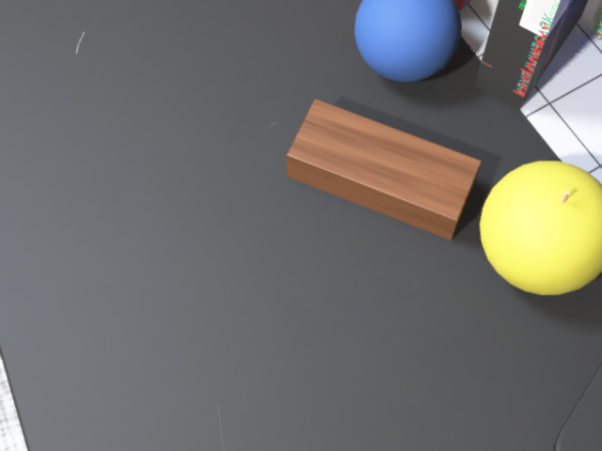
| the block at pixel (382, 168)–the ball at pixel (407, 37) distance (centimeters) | 8.1 |
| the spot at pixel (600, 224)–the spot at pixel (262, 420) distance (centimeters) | 21.4 |
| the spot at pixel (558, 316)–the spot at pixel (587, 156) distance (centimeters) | 10.9 |
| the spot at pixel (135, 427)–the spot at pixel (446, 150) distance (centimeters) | 24.2 |
